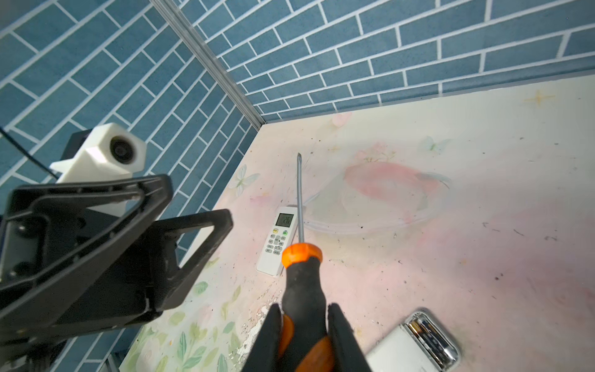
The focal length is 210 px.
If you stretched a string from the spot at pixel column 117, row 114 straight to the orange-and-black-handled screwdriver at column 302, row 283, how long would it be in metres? 0.609 m
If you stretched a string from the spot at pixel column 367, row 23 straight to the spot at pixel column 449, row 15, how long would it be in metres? 0.129 m
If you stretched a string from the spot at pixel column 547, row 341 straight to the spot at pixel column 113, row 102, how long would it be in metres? 0.781 m
